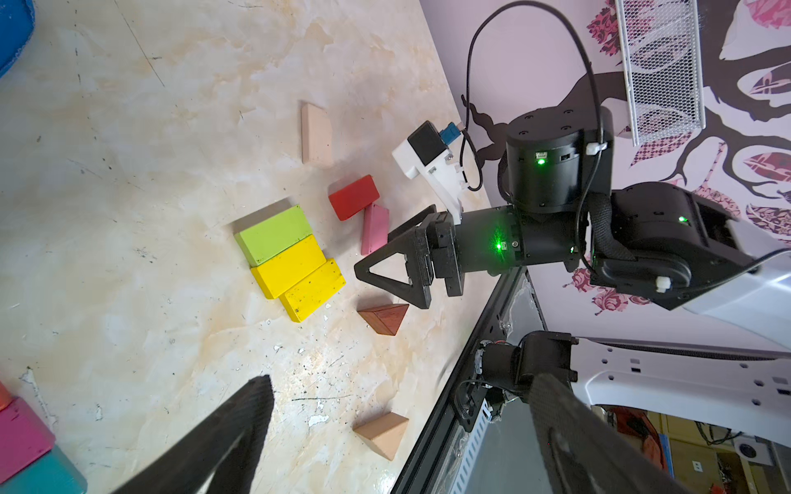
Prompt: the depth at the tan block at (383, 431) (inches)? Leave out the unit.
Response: 11.3

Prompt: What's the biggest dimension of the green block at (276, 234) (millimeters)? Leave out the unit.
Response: 61

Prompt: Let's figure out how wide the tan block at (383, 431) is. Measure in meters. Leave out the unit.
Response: 0.042

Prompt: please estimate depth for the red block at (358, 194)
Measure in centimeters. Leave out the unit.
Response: 32.4

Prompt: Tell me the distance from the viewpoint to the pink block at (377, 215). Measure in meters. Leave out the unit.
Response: 0.340

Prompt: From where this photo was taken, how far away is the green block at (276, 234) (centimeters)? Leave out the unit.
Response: 24.3

